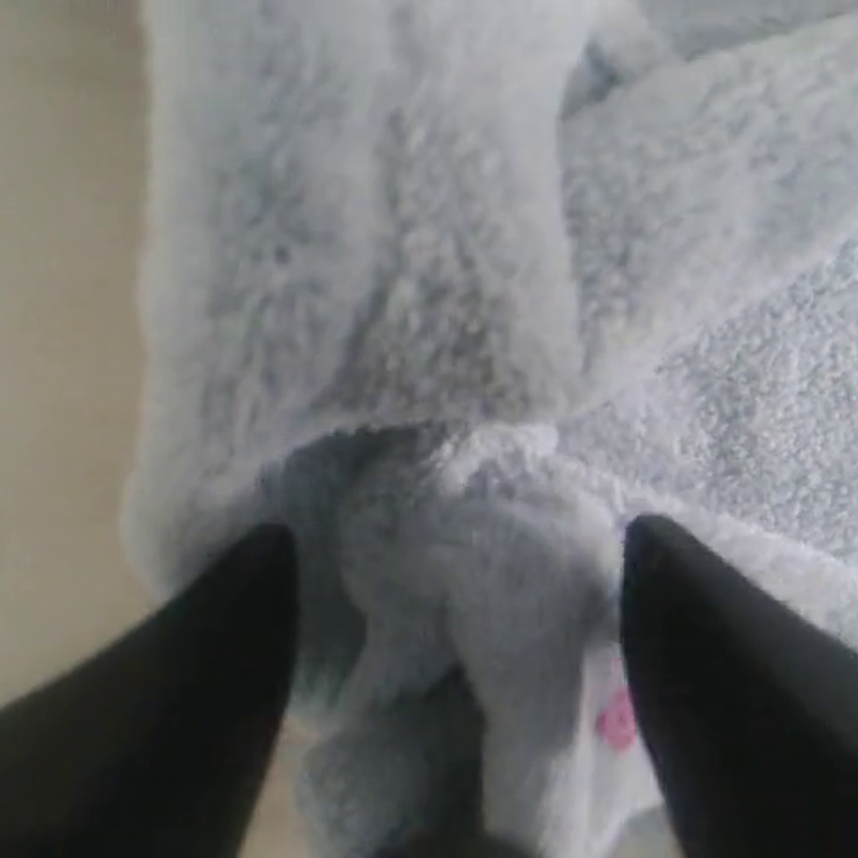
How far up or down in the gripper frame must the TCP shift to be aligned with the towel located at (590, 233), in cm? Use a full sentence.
For the arm to point straight at the towel located at (590, 233), its up/down shift in the tool frame is 4.5 cm up.
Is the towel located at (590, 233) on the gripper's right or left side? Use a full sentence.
The side of the gripper that the towel located at (590, 233) is on is the right.
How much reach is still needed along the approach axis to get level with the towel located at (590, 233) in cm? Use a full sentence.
The axial distance from the jaws to the towel located at (590, 233) is 4.5 cm.
